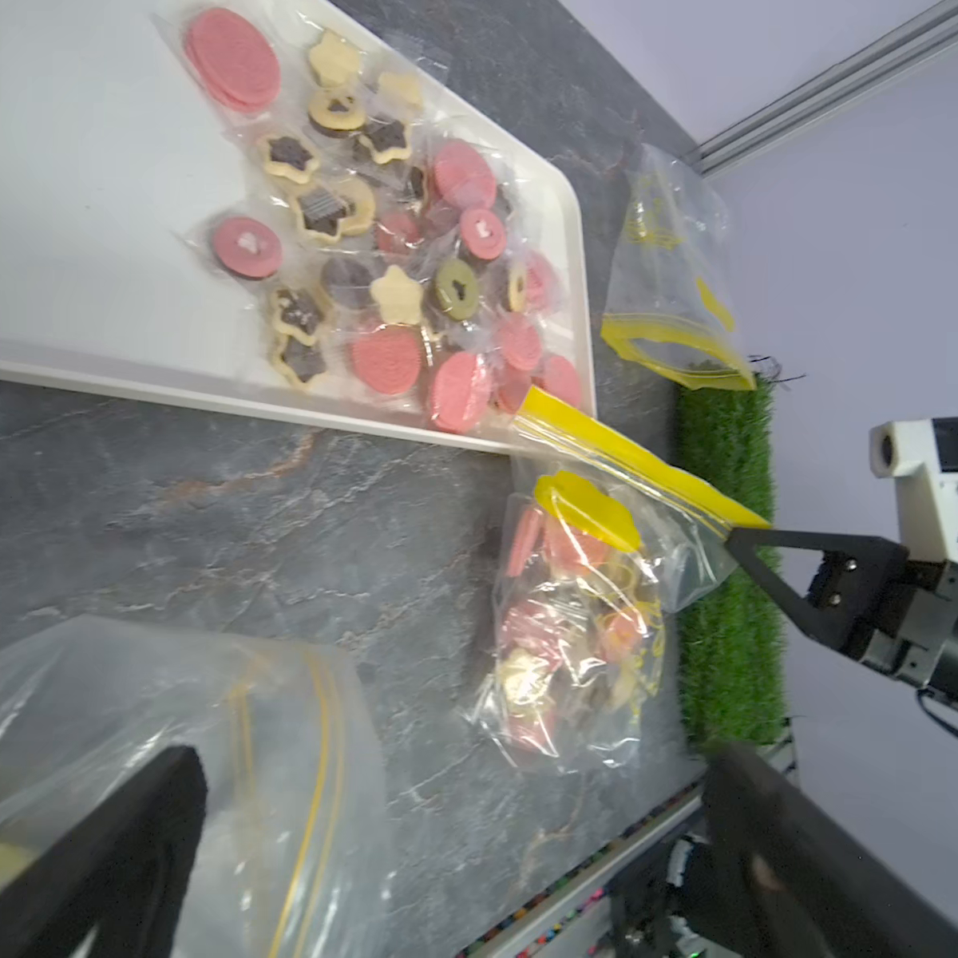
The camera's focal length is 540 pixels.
Operator: Is the ziploc bag at (619, 527) leftwards compared to the claw?
Robot: No
Operator: what in-plane offset gets the end effector aligned with the white tray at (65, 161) in the wrist cam view
Robot: Left 15.4 cm, then up 9.5 cm
Operator: How far in the gripper's pointing direction does the ziploc bag at (619, 527) lie beyond the fingertips?
Robot: Approximately 21.6 cm
Operator: How far forward until the jaws are level with the white tray?
Robot: Approximately 18.8 cm
